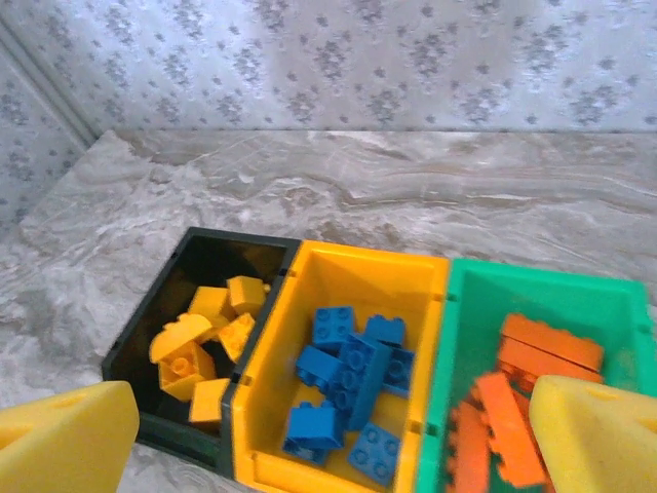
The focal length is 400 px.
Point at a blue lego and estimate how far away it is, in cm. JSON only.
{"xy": [334, 324], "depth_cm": 32.4}
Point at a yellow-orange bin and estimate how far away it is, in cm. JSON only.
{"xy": [391, 285], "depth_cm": 32.7}
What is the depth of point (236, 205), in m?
0.505
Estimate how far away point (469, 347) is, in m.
0.317
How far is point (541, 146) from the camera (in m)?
0.455
